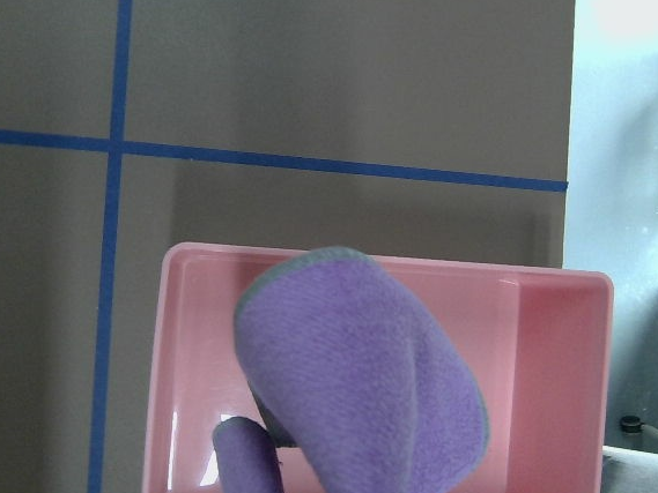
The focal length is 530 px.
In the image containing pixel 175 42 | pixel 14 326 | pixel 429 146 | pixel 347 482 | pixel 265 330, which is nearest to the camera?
pixel 347 482

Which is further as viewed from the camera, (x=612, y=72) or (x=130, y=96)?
(x=612, y=72)

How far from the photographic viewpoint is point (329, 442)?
0.15 metres

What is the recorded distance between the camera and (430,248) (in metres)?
0.48

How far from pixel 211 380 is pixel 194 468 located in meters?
0.07

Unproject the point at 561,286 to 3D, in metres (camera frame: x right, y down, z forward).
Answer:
(0.193, 0.034, 0.447)

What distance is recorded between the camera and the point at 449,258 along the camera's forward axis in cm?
48.0

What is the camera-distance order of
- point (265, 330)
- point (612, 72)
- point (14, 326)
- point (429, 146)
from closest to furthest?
point (265, 330), point (14, 326), point (429, 146), point (612, 72)

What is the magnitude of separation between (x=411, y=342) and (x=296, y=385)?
0.04 m

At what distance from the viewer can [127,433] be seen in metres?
0.41

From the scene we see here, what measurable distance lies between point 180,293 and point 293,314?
270 mm

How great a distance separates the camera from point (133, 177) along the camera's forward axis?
41.4 cm

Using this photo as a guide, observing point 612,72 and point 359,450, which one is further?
point 612,72

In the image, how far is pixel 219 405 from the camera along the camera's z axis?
16.81 inches

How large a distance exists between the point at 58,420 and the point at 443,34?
0.45 metres

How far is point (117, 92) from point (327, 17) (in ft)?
0.60

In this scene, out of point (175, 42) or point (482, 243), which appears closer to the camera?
point (175, 42)

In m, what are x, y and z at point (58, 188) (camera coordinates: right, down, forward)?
(-0.204, -0.044, 0.400)

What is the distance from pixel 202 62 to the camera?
42.7cm

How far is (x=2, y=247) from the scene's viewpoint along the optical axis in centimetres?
39.0

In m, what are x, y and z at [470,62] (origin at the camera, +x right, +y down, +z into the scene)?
(0.127, -0.166, 0.486)

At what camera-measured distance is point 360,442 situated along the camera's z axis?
0.15 meters

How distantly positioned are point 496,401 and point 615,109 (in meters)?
1.37
